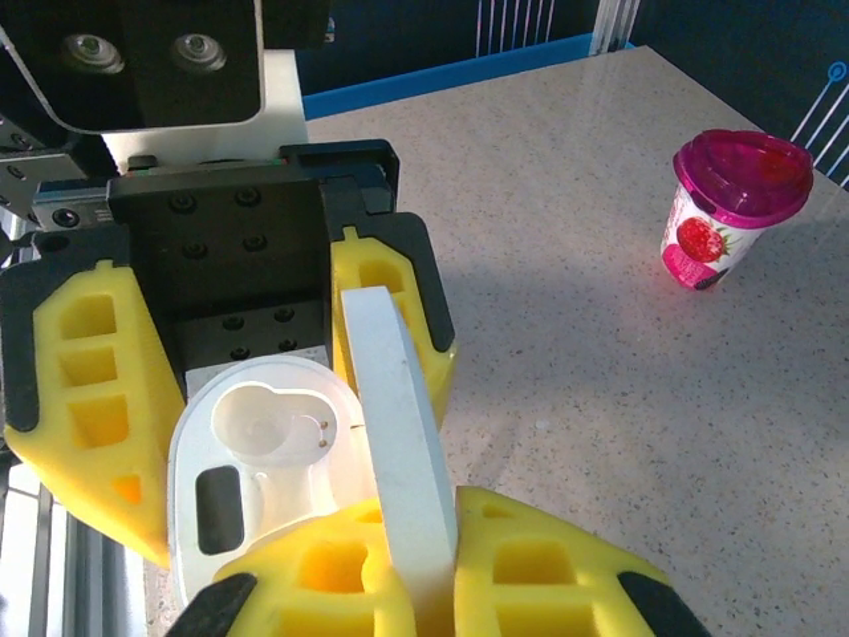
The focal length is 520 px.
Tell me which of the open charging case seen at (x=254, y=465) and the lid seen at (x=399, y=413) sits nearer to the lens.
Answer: lid
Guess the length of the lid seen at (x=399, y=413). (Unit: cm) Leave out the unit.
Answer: 4.7
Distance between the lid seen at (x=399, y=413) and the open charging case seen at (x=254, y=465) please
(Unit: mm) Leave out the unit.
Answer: 42
